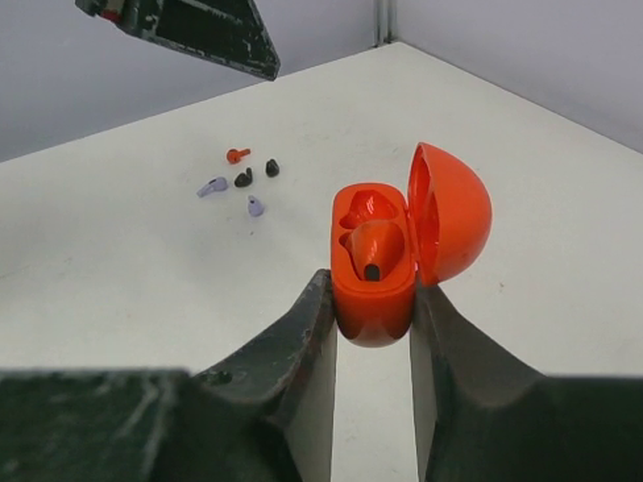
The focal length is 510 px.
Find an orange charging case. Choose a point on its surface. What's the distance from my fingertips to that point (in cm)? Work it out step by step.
Where the fingertips would meet: pixel (376, 283), depth ≈ 14.9 cm
Orange charging case: pixel (389, 239), depth ≈ 12.6 cm
Forward = object depth - fingertip depth = 12.6 - 14.9 = -2.3 cm
Right of the fingertips ≈ 0.3 cm
Down from the fingertips ≈ -1.4 cm
Straight-line distance = √(forward² + right² + down²) = √((-2.3)² + 0.3² + (-1.4)²) = 2.7 cm
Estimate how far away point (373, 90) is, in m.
0.728
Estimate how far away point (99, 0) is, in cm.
23.3
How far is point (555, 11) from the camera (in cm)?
64.7
